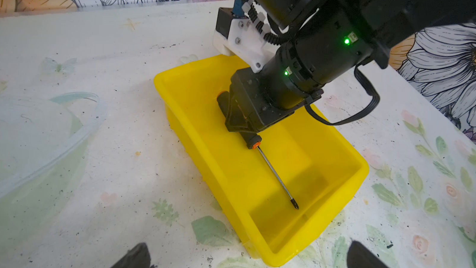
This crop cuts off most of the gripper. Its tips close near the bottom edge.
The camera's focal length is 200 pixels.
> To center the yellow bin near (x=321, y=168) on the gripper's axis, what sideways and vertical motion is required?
right: 11.3 centimeters / down: 8.9 centimeters
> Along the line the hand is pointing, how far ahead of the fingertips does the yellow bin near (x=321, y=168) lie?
20.0 centimeters
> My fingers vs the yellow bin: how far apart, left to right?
right: 11.3 centimeters
